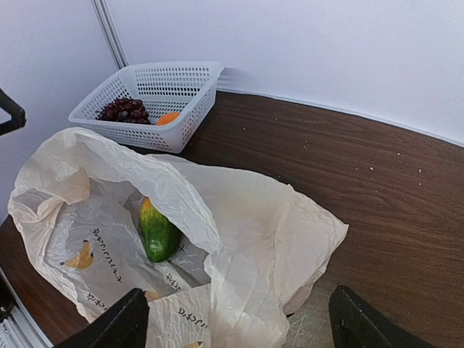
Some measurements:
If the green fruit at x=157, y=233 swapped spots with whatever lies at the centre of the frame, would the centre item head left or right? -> left
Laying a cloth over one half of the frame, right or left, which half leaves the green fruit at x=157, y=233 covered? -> left
